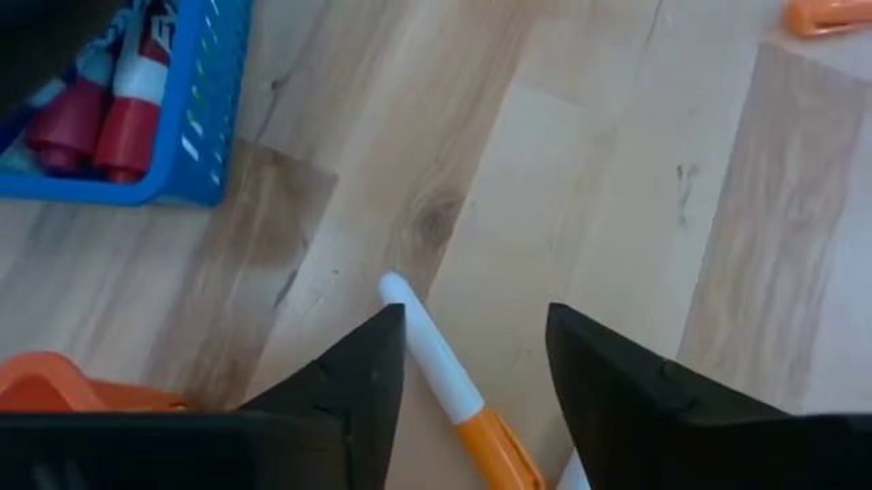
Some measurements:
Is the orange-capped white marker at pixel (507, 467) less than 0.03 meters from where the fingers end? no
